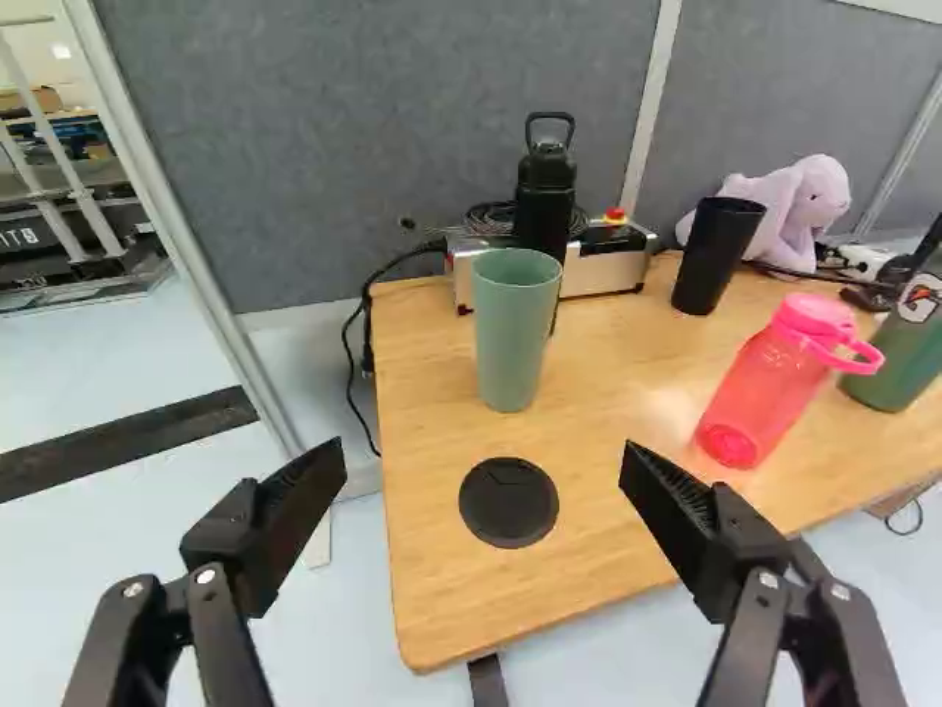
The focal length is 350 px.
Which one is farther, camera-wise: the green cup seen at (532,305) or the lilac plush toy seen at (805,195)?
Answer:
The lilac plush toy.
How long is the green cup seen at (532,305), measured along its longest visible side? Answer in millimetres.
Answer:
179 millimetres.
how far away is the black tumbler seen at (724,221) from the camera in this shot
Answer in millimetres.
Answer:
492 millimetres.
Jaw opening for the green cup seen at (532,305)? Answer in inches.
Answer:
2.9 inches.
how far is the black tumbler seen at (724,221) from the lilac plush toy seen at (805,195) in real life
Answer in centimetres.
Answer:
27.6 centimetres.
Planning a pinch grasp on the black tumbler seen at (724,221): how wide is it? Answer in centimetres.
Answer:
7.7 centimetres.
